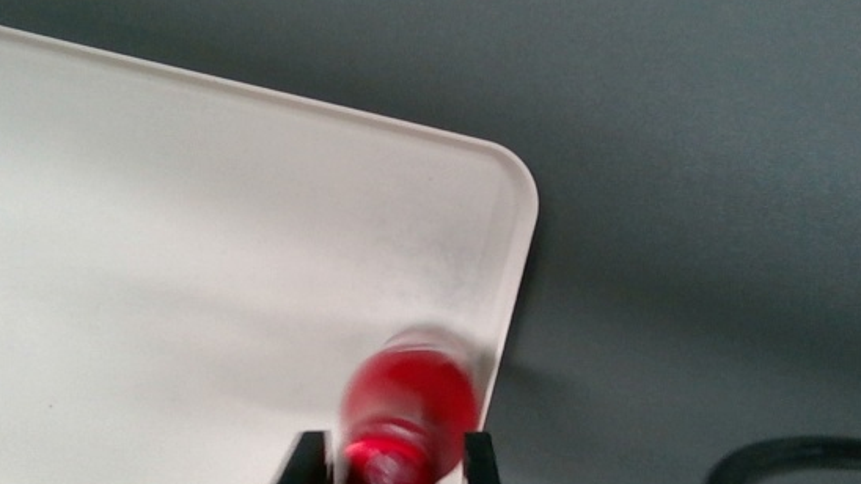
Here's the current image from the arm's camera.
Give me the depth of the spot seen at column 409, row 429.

15.0 cm

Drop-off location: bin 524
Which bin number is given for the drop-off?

Bin 524

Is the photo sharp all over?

No, it is somewhat soft and grainy, with noticeable blur in places.

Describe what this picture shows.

A red bottle-like object sits between two dark gripper fingers at the edge of a pale tray on a dark grey surface, with part of a black curved object at the lower right.

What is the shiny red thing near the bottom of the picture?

It looks like a red bottle seen from above.

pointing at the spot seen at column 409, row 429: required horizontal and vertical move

Right: 0.6 cm, up: 1.1 cm

